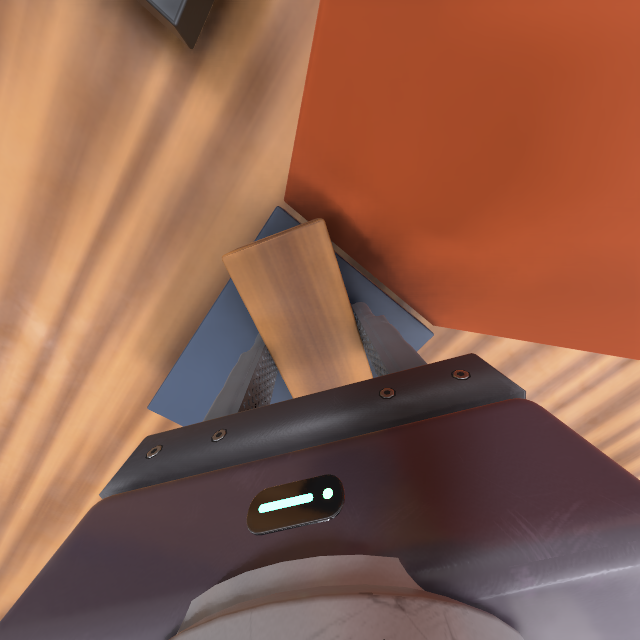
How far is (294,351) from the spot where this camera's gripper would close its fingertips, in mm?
37

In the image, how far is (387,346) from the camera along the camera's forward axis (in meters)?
0.108

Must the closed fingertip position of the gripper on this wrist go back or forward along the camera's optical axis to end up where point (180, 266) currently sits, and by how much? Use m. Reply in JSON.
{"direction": "forward", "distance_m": 0.031}

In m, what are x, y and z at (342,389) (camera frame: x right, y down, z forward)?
(0.007, 0.022, 0.073)

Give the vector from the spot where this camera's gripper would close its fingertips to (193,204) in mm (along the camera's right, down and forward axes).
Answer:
(-103, -105, 13)

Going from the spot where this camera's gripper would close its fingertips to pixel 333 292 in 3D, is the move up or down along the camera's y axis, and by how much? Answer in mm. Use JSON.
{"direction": "up", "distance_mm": 23}

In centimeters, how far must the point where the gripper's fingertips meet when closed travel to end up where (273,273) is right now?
6.7

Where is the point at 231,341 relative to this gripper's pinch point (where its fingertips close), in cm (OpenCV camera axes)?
(-7.0, 1.1, 1.1)

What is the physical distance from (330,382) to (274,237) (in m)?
0.102

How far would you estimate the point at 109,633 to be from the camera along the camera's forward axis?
35mm

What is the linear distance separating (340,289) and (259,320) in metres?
0.053

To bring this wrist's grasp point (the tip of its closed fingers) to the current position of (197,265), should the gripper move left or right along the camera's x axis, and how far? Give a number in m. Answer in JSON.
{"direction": "left", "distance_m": 0.110}

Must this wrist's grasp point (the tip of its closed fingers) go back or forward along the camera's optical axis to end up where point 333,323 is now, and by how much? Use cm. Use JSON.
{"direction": "back", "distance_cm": 3.8}

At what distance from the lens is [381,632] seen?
0.025m

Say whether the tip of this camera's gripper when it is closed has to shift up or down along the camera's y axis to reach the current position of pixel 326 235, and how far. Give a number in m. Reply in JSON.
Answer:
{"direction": "up", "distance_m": 0.053}

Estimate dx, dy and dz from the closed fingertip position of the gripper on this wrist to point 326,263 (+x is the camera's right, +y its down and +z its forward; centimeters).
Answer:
(0.7, -3.9, -5.4)

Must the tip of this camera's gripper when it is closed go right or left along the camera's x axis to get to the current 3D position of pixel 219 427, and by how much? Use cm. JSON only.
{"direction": "left", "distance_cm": 2.7}

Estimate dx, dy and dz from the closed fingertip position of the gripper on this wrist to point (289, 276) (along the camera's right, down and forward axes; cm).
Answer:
(-1.4, -3.2, -5.2)

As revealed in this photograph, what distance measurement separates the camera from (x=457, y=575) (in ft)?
0.104

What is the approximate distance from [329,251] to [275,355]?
74 millimetres
